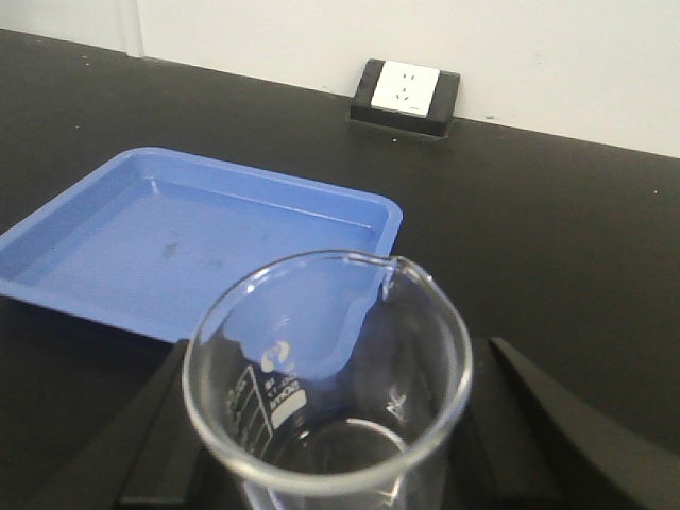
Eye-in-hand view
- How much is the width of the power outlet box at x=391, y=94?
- 146 mm
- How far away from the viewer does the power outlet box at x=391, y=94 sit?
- Around 790 mm.
